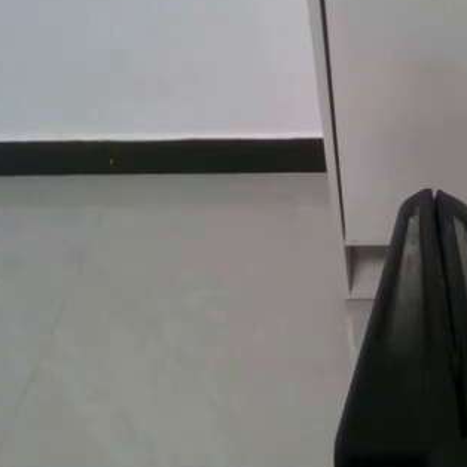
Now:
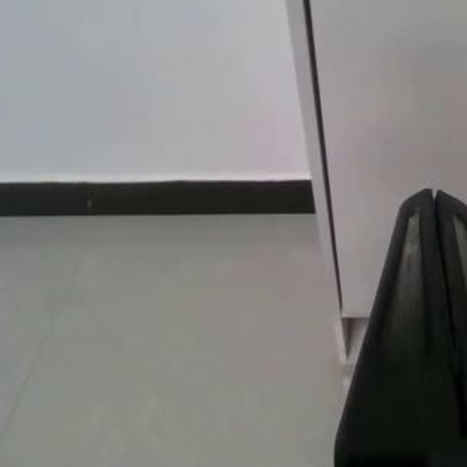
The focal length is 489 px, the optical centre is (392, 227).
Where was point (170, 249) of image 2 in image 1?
[185, 203]
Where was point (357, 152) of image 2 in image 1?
[360, 76]
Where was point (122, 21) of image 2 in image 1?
out of view
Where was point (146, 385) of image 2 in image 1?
[167, 320]
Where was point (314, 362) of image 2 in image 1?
[320, 299]
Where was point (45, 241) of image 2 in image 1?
[69, 198]
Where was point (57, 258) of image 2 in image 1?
[81, 212]
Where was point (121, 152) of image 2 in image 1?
[140, 112]
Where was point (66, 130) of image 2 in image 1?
[91, 90]
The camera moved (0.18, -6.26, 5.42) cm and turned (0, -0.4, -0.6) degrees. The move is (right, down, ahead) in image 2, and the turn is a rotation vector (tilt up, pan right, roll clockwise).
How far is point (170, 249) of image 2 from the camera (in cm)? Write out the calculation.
Same point in image 1: (185, 203)
Lens distortion: small
Corrected for the turn = (185, 203) rotated by (0, 0.4, 0.6) degrees = (189, 201)
Parallax in y = 201 - 249 = -48 px
Pixels from centre = 201 - 227 = -26 px
Depth = (focal length · move down - pixels from centre · move ahead) / parallax = (489 · (-6.26) - (-26) · 5.42) / (-48) = (-3061.14 - (-140.92)) / (-48) = -2920.22 / (-48) = 60.8 cm
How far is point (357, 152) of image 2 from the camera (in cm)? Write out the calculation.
Same point in image 1: (360, 76)
Lens distortion: small
Corrected for the turn = (360, 76) rotated by (0, 0.4, 0.6) degrees = (365, 76)
Parallax in y = 76 - 152 = -76 px
Pixels from centre = 76 - 227 = -151 px
Depth = (focal length · move down - pixels from centre · move ahead) / parallax = (489 · (-6.26) - (-151) · 5.42) / (-76) = (-3061.14 - (-818.42)) / (-76) = -2242.72 / (-76) = 29.5 cm
